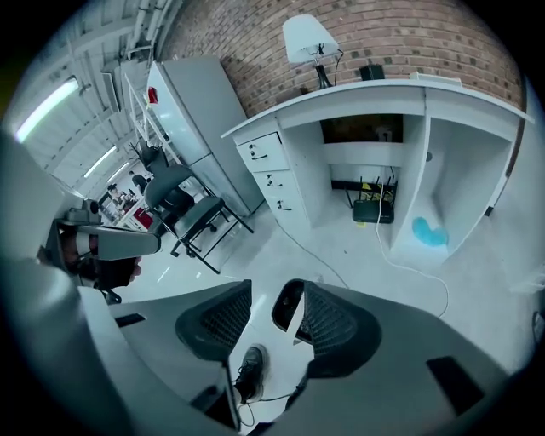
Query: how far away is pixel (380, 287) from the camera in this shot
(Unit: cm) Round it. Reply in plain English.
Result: The distance from the camera to pixel (380, 287) is 46 centimetres.
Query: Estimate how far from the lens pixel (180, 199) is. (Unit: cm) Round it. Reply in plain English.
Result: Pixel (180, 199) appears at a camera distance of 105 centimetres.
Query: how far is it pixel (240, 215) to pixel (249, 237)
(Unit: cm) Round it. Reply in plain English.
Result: The distance of pixel (240, 215) from pixel (249, 237) is about 34 centimetres.
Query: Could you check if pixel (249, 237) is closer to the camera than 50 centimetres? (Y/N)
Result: N
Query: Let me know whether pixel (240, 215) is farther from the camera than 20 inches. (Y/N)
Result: Y
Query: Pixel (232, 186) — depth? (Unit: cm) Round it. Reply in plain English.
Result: Pixel (232, 186) appears at a camera distance of 102 centimetres.
